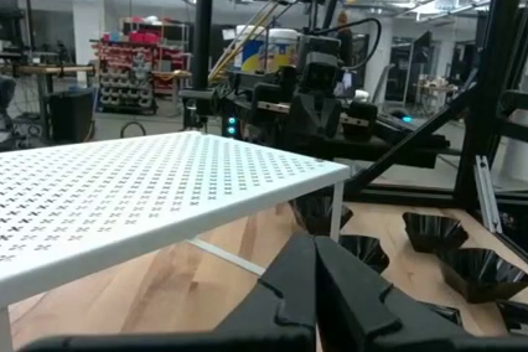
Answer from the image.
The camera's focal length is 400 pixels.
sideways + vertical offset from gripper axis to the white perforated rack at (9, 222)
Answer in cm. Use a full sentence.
It's 16.0 cm to the left and 4.0 cm down in the gripper's frame.
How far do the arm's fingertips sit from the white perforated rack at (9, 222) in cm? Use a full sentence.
The gap from the gripper tips to the white perforated rack is around 19.4 cm.
